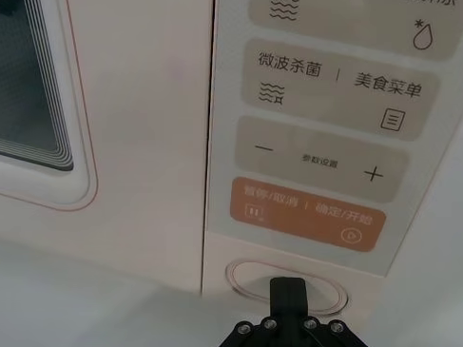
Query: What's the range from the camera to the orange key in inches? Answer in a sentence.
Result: It's roughly 5.7 inches from the lens.
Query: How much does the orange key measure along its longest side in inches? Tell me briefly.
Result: 2.3 inches.
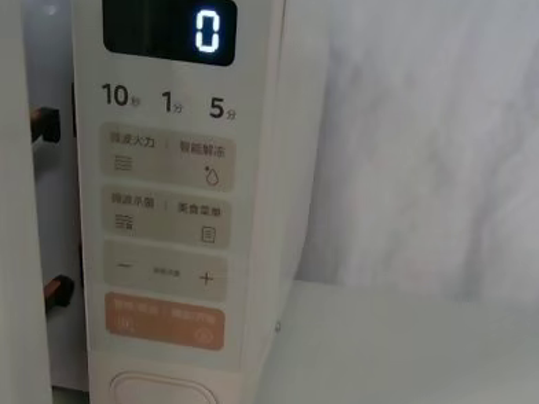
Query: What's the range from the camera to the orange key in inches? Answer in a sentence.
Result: It's roughly 10.2 inches from the lens.
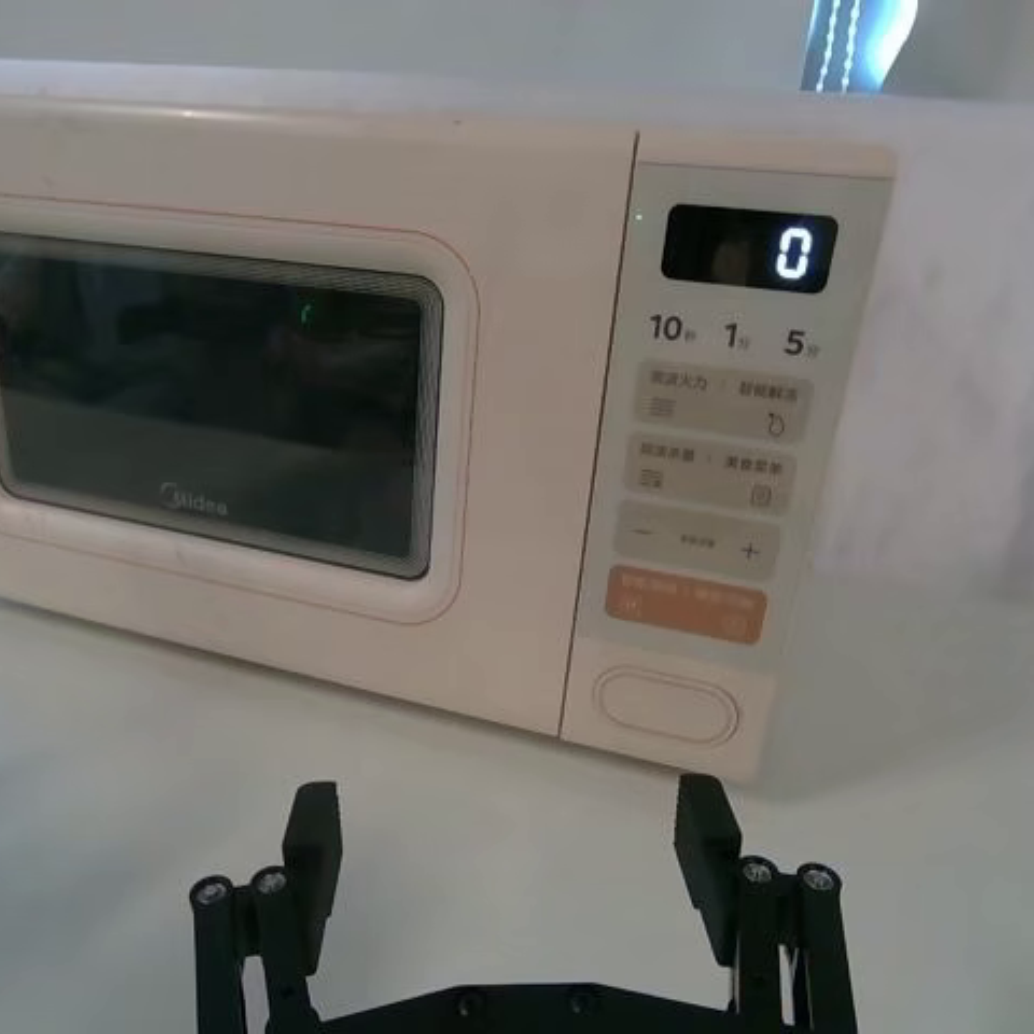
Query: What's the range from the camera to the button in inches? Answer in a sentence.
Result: It's roughly 13.3 inches from the lens.
